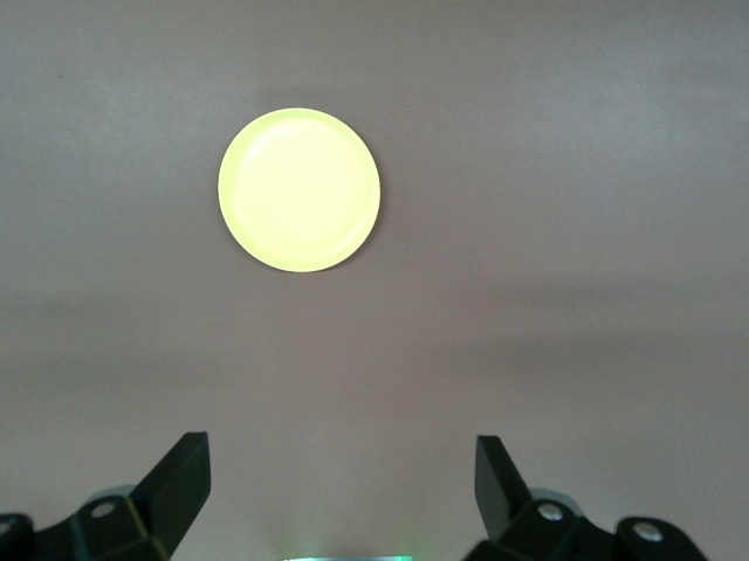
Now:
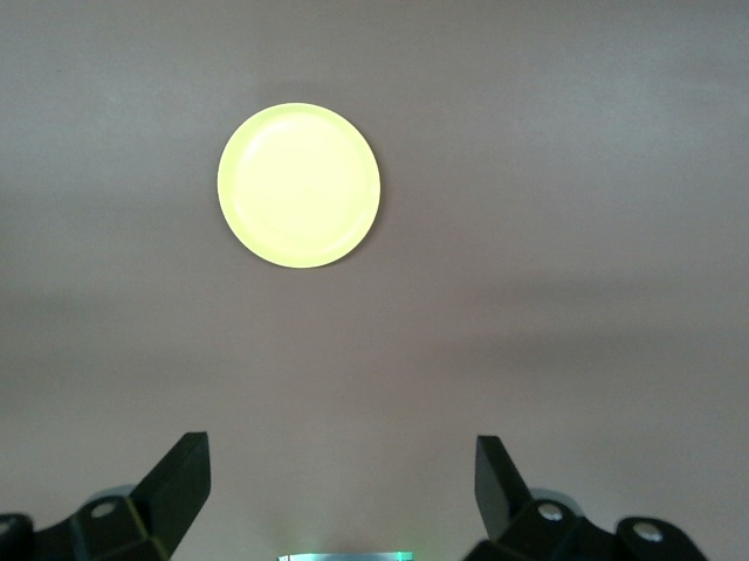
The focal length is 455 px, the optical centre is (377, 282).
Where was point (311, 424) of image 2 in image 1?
[311, 428]
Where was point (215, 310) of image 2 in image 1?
[216, 314]
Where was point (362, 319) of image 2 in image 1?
[362, 323]
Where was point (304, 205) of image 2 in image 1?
[305, 209]
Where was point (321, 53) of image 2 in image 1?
[321, 58]
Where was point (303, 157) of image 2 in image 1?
[303, 161]
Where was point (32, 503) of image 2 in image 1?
[32, 503]
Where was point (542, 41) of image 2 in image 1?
[541, 47]
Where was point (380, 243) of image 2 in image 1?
[380, 247]
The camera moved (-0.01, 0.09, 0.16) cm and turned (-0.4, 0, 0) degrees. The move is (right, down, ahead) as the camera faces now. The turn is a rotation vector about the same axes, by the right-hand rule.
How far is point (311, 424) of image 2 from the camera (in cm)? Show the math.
In image 1: (311, 428)
Lens distortion: small
Corrected for the turn = (311, 428) rotated by (0.4, 0, 0) degrees = (311, 425)
Shift in y = 425 - 424 = 1 px, too small to triangulate
Estimated depth ≈ 60.3 cm
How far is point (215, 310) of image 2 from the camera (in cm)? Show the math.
In image 1: (216, 314)
Lens distortion: small
Corrected for the turn = (216, 314) rotated by (0.4, 0, 0) degrees = (216, 311)
Shift in x = 216 - 215 = 1 px, too small to triangulate
Estimated depth ≈ 56.6 cm
